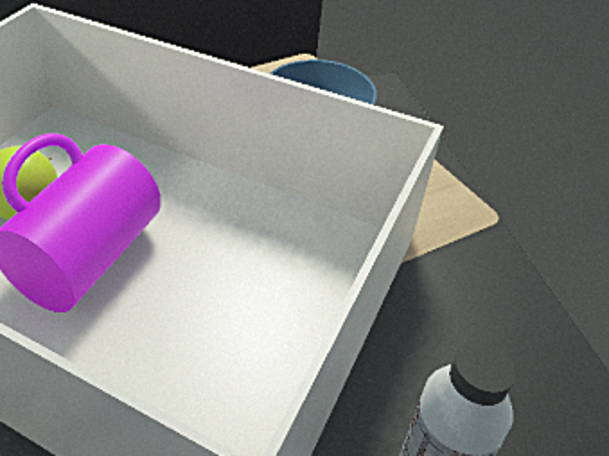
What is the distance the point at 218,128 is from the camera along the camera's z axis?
59.6 centimetres

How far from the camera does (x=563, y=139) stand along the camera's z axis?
80.96 inches

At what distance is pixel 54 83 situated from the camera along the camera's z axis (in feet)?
2.13

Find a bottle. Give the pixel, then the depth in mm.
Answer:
(458,426), 374 mm

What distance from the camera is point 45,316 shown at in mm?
491

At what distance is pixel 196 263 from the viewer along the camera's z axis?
54.3cm

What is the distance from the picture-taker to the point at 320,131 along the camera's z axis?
1.806ft

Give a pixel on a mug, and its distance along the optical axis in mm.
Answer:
(72, 221), 461 mm

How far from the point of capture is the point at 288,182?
0.60 m

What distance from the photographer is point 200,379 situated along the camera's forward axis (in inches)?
18.49
